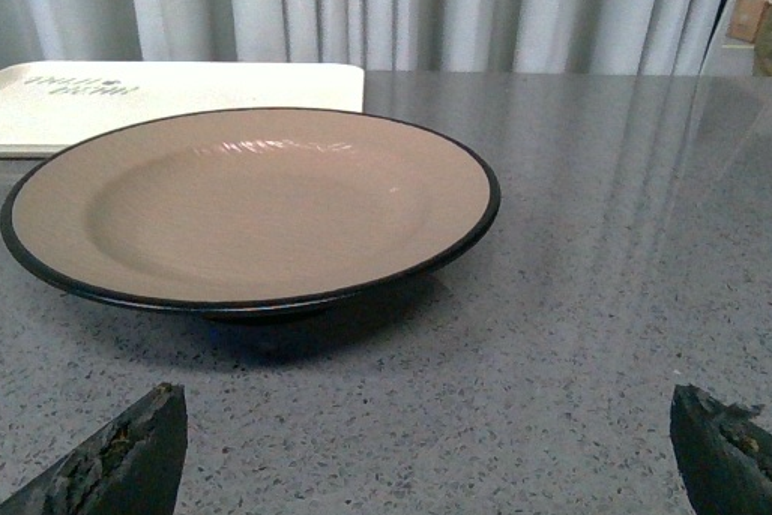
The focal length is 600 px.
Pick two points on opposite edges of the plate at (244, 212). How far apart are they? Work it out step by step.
Real size: about 20.5 cm
Edges: (2, 226), (498, 200)
Size in the image = sqrt((498 - 2)^2 + (226 - 200)^2) = 497 px
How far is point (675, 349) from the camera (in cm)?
25.2
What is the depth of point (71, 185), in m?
0.284
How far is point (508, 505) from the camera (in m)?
0.182
